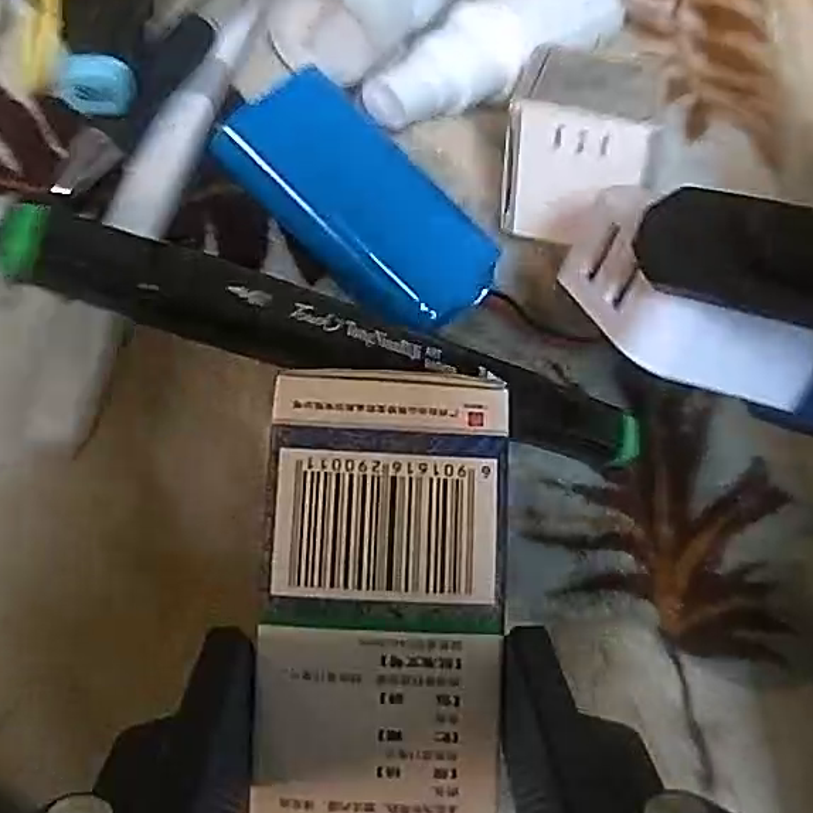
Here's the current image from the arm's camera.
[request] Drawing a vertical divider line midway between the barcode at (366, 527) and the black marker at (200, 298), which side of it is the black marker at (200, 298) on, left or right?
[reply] Left.
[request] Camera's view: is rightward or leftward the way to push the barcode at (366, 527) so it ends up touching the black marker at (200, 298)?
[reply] Leftward.
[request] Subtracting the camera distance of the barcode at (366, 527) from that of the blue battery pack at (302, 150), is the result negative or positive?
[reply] Positive.
